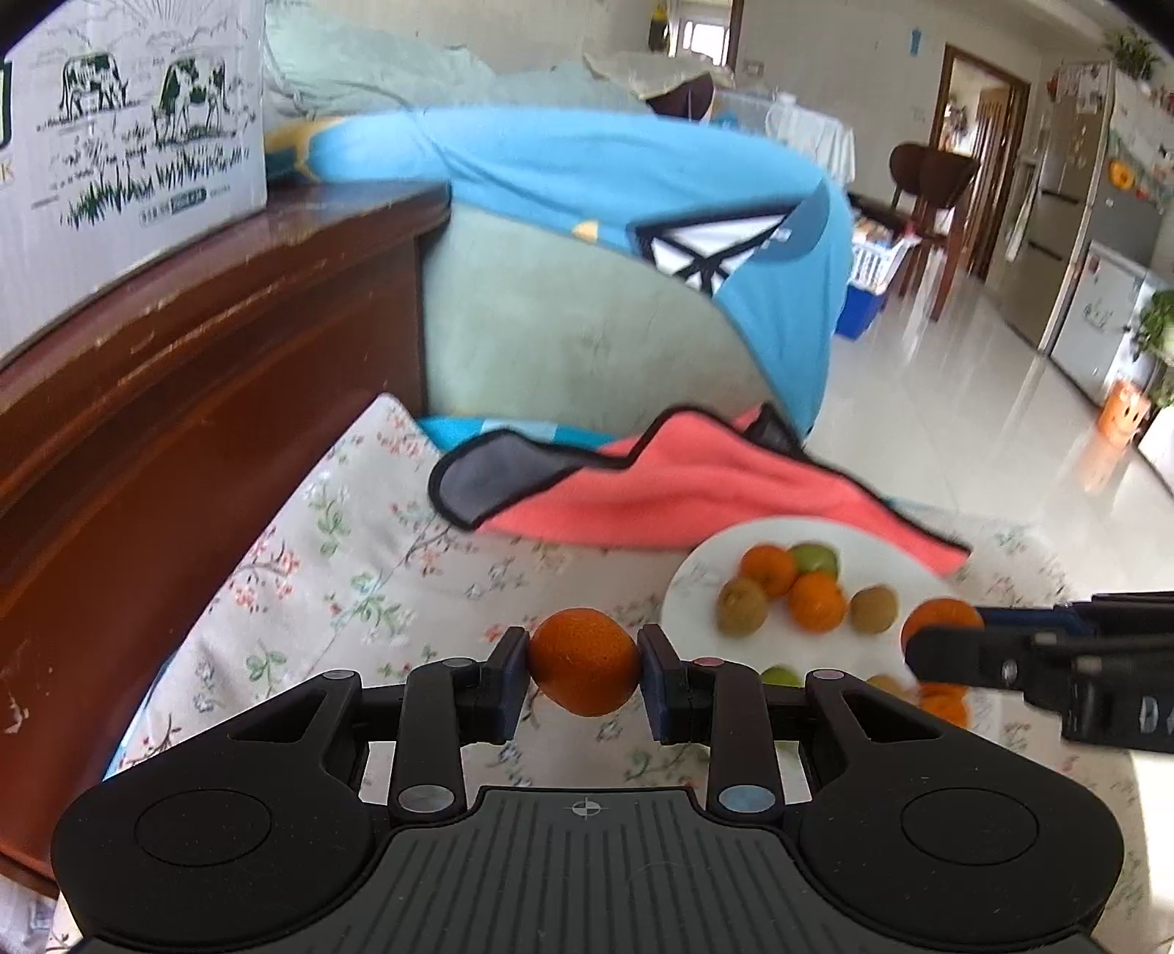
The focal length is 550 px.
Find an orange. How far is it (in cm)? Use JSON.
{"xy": [585, 660], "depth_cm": 13.2}
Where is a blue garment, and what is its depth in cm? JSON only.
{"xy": [596, 177], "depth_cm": 31.6}
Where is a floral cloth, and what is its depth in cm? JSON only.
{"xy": [356, 577], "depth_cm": 28.0}
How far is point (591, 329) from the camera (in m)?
0.388
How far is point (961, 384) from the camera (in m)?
1.518
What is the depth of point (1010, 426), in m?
1.348
